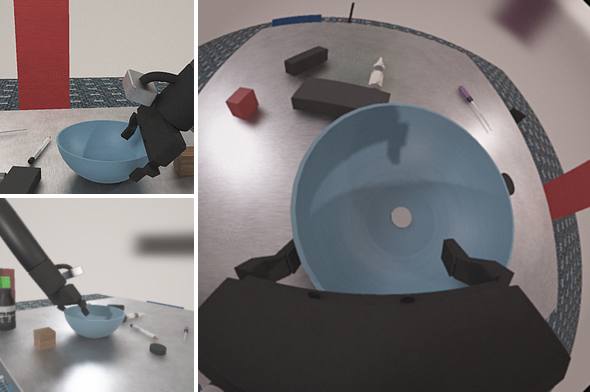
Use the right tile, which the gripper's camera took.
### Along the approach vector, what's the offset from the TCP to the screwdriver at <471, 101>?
8.8 inches

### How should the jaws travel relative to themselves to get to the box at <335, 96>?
left by 1.9 inches, up by 4.9 inches and forward by 4.2 inches

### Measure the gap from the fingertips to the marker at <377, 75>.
9.1 inches

